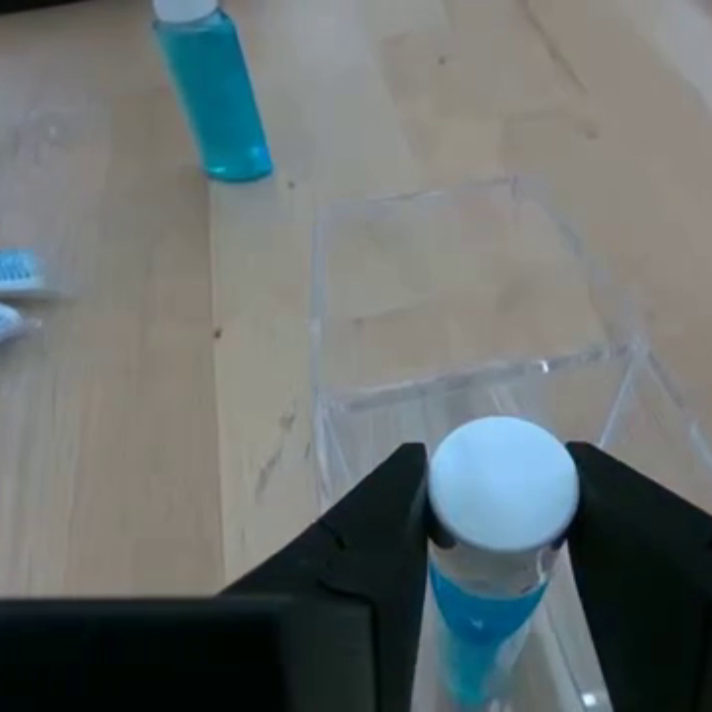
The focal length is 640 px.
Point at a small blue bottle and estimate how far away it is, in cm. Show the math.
Position in the image: (234, 109)
Endpoints: (181, 98), (248, 74)
Apparent size = sqrt((248 - 181)^2 + (98 - 74)^2) = 71 px
Real size ≈ 3.0 cm
Distance from the camera = focal length * real size / apparent size = 640 * 3.0 / 71 = 27.0 cm
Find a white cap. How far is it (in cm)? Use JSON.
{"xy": [501, 463], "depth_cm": 10.0}
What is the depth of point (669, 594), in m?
0.065
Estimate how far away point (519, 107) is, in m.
0.309
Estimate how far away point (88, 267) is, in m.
0.265
